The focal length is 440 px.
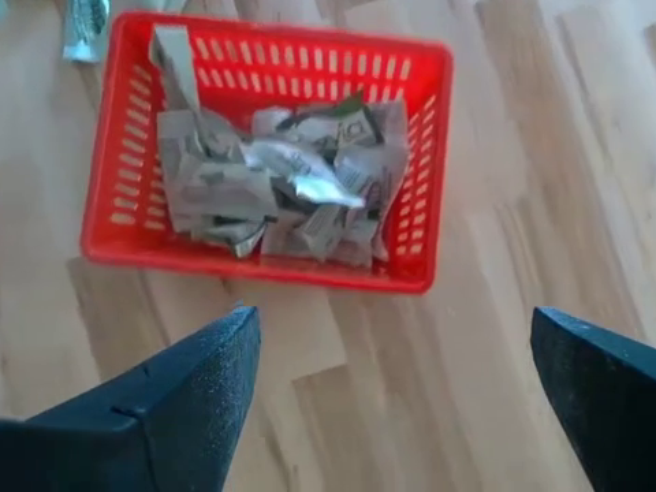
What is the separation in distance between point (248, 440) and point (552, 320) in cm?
19.7

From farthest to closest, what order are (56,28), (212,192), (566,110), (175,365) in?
(56,28) > (566,110) > (212,192) > (175,365)

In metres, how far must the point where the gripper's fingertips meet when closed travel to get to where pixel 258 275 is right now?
0.11

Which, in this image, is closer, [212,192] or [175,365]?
[175,365]

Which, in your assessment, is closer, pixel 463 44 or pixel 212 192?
pixel 212 192

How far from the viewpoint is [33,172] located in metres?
0.26

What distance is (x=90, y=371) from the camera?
251mm

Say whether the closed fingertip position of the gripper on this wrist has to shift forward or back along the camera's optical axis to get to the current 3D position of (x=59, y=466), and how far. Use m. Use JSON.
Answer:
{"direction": "back", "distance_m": 0.061}

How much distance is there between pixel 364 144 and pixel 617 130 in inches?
5.81

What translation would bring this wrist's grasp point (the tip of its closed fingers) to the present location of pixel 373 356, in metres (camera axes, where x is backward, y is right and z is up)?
(-0.134, 0.007, -0.041)

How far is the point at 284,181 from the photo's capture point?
0.710 feet

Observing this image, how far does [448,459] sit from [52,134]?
28.6cm

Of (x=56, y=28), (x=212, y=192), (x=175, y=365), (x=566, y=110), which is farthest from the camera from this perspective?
(x=56, y=28)

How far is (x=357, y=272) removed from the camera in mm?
226

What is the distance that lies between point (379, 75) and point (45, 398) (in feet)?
0.81

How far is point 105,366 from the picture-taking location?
25.1cm

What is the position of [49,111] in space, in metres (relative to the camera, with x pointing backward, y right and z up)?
(-0.262, -0.157, 0.076)

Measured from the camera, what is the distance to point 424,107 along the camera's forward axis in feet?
0.72

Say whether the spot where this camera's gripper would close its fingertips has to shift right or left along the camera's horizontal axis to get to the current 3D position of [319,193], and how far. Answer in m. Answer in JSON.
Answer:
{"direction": "left", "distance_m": 0.022}

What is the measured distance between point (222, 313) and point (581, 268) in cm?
20.2

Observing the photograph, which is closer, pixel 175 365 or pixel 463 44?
pixel 175 365

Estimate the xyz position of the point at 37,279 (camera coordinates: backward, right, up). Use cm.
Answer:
(-25.6, -16.0, -1.9)

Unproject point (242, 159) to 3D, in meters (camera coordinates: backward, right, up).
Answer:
(-0.214, -0.040, 0.041)

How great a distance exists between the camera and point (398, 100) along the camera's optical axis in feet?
0.78

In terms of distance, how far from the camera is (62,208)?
0.26 metres

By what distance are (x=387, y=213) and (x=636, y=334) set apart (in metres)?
0.15

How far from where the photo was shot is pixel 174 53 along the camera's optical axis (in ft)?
0.69
